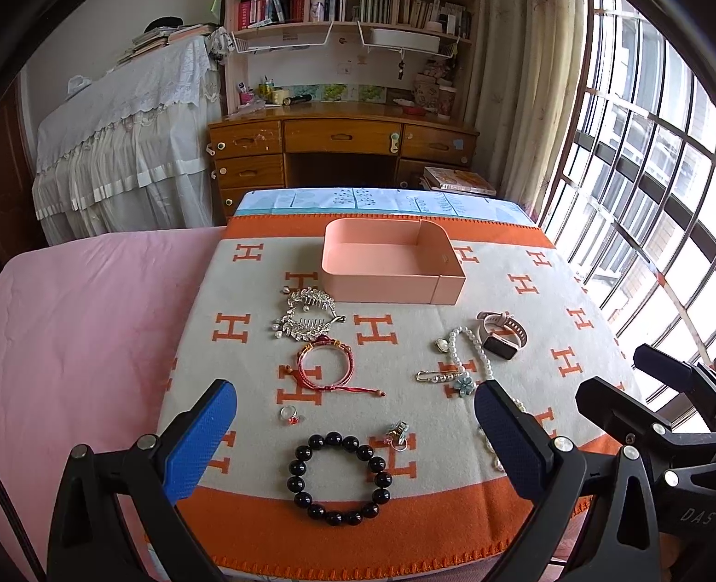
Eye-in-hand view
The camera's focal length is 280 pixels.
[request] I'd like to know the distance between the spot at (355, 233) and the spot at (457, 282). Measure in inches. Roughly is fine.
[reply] About 7 inches.
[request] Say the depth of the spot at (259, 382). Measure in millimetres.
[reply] 274 millimetres or so.
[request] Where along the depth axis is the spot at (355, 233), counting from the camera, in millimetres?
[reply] It's 433 millimetres away.
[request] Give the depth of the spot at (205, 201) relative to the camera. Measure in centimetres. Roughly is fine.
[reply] Approximately 125 centimetres.
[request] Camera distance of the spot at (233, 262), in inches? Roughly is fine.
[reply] Estimated at 16 inches.
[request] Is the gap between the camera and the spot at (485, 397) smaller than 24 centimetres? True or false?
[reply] True
